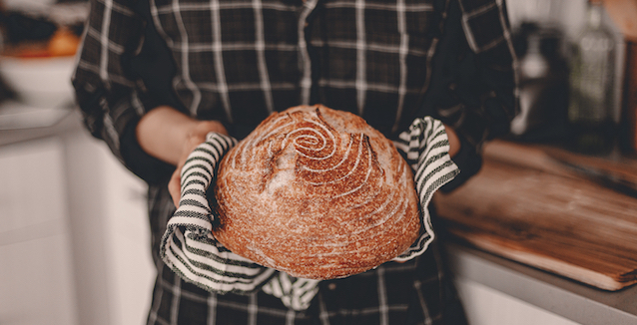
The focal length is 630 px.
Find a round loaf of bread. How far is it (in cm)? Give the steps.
Location: (317, 195)
Edges: (217, 185), (416, 205)
Apparent size = √((416 - 217)² + (205 - 185)²) = 200 px
True size ≈ 22.0 cm
Depth = focal length × true size / apparent size = 630 × 22.0 / 200 = 69.3 cm
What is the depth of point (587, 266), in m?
0.85
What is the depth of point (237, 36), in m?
0.90
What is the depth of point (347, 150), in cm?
70.4
